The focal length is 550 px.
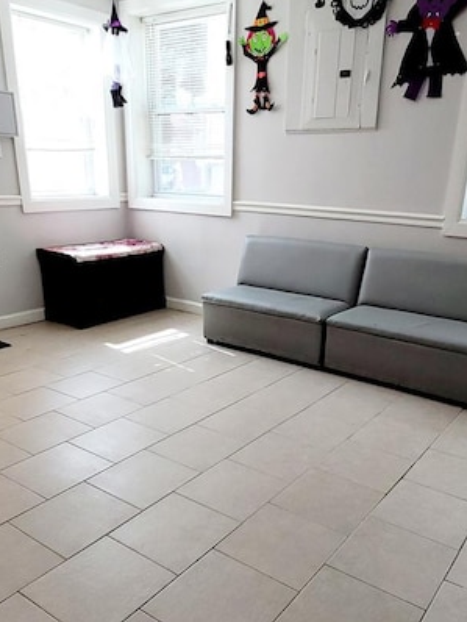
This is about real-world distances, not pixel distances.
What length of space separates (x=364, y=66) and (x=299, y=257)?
122 cm

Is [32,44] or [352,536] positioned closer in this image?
[352,536]

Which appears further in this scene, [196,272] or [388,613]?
[196,272]

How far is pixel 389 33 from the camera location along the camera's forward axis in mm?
3517

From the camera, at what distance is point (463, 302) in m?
3.20

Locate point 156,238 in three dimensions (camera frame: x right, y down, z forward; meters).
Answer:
(-0.67, -0.59, 5.00)

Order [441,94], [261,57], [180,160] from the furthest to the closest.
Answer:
[180,160] → [261,57] → [441,94]

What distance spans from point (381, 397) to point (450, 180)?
138cm

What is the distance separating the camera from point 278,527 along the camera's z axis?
192 centimetres

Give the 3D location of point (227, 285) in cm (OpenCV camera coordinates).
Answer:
(-4, -17, 457)

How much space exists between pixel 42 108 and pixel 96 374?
91.6 inches

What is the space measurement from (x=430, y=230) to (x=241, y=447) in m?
1.93

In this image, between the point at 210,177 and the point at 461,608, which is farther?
the point at 210,177

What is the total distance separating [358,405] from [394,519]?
1040mm

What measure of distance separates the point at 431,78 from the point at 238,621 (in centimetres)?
315

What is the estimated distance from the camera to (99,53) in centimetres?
482

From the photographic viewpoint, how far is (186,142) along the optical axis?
479 centimetres

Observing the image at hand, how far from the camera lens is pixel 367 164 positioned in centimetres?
372

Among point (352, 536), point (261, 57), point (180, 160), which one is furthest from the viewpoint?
point (180, 160)

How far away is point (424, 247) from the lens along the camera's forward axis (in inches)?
139

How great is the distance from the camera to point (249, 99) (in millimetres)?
4224

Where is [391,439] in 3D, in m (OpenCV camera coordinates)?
(0.78, 0.65, 2.59)

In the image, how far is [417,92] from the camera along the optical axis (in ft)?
11.3
